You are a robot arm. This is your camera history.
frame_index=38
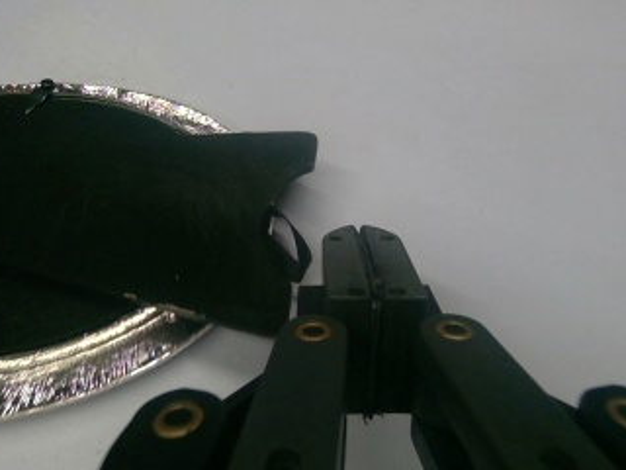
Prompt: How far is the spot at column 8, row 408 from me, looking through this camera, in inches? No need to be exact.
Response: 4

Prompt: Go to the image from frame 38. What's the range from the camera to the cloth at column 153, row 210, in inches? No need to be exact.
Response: 5

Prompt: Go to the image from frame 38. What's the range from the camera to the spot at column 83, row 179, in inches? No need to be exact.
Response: 5

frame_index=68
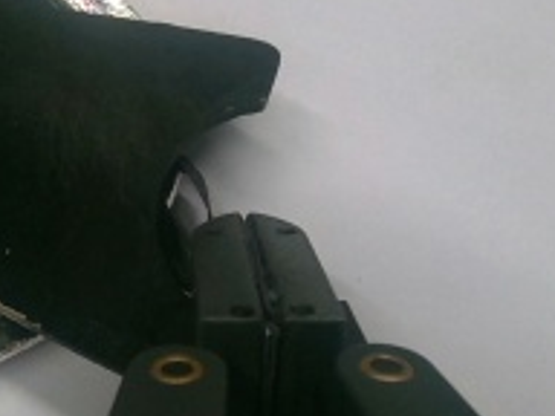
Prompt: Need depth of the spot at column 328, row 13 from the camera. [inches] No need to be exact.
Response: 6

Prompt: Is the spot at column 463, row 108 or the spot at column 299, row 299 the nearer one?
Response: spot at column 299, row 299

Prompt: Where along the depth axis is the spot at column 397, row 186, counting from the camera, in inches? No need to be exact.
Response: 5

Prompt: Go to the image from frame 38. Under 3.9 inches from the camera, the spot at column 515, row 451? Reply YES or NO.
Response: YES

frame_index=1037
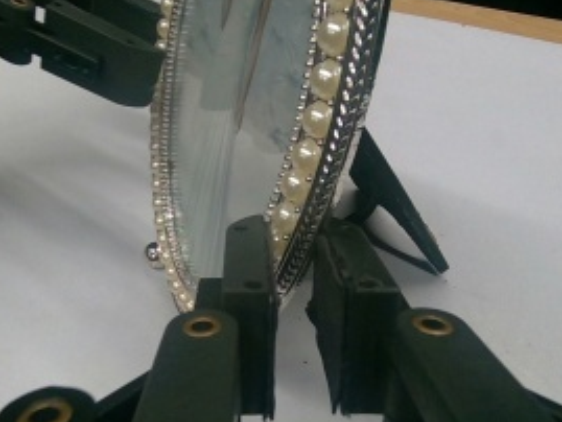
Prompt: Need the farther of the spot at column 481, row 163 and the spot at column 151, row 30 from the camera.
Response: spot at column 481, row 163

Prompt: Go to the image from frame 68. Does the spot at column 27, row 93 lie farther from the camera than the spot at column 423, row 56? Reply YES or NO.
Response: NO

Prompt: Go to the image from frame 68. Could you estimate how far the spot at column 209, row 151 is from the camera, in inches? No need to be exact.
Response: 5

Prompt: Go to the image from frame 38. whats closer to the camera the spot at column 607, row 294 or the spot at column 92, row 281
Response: spot at column 92, row 281

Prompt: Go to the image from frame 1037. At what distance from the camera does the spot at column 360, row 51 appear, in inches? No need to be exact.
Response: 3

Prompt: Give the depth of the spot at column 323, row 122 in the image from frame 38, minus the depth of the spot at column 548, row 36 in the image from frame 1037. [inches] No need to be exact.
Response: -9

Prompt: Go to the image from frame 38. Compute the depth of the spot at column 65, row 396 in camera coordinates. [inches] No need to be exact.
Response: 4

